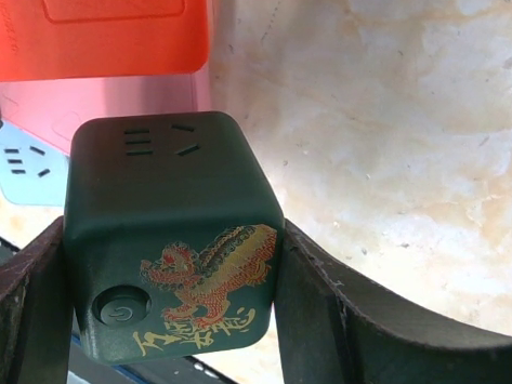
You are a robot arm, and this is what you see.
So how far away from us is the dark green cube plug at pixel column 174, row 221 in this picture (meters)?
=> The dark green cube plug at pixel column 174, row 221 appears at a camera distance of 0.111 meters.
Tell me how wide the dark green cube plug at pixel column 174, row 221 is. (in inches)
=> The real width of the dark green cube plug at pixel column 174, row 221 is roughly 2.1 inches.
